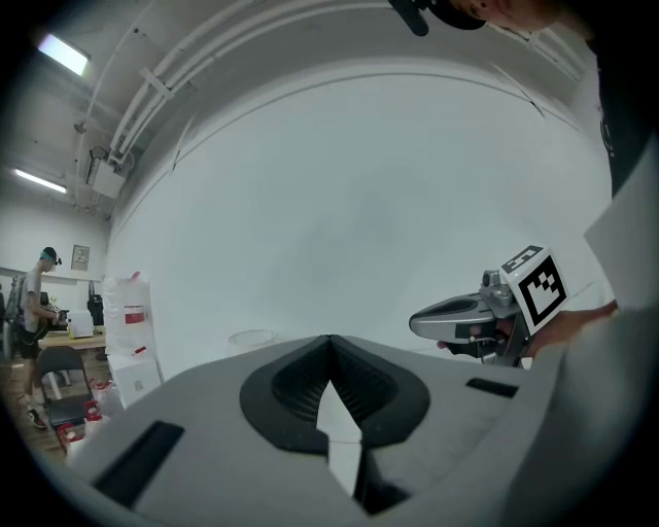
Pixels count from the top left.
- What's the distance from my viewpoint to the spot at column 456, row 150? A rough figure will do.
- around 33 centimetres
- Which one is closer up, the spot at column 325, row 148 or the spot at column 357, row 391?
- the spot at column 357, row 391
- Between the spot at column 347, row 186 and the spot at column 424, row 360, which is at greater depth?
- the spot at column 347, row 186
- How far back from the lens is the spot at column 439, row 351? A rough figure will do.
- around 29 centimetres
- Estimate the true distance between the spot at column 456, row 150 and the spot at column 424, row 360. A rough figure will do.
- around 58 centimetres
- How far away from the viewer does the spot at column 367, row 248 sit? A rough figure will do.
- around 36 centimetres
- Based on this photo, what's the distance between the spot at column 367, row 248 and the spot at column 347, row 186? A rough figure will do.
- around 18 centimetres
